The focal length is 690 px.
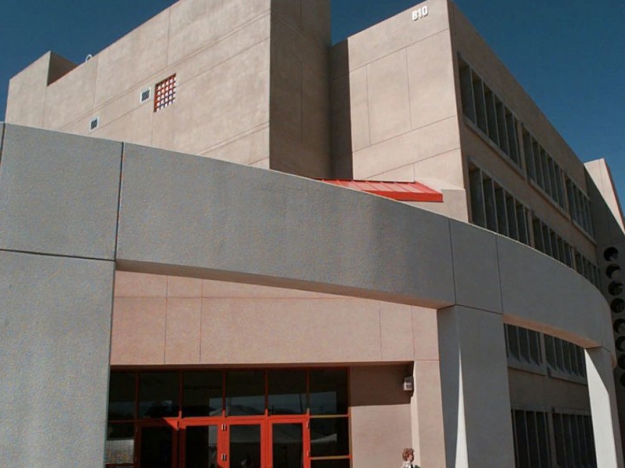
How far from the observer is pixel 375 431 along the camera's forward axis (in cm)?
1557

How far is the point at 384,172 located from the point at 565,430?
505 inches

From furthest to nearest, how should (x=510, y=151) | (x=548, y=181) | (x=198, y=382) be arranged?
(x=548, y=181) > (x=510, y=151) > (x=198, y=382)

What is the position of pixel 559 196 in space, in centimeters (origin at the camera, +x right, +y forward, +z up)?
(1171, 3238, 181)

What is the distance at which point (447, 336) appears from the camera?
33.1ft

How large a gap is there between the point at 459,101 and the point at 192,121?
9.06 m

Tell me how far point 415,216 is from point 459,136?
11.4 meters

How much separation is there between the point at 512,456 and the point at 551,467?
15000 mm

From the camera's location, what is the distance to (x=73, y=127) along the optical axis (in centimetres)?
2904

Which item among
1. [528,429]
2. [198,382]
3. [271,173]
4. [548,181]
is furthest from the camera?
[548,181]

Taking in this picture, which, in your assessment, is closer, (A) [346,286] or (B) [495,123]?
(A) [346,286]

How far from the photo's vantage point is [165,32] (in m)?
26.4

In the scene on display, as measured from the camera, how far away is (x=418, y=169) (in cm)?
2142

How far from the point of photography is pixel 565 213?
32248 mm

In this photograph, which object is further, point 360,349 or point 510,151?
point 510,151

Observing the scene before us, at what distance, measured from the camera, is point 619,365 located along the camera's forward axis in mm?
37483

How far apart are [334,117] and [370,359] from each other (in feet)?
37.0

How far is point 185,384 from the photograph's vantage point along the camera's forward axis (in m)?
15.3

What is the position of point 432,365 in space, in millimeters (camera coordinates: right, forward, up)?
(2753, 15793, -3035)

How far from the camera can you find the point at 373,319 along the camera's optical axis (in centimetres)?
1564

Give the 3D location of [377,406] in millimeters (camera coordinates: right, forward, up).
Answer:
(1500, 15748, -3966)

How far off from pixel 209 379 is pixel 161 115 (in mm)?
12677

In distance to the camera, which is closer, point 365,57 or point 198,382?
point 198,382
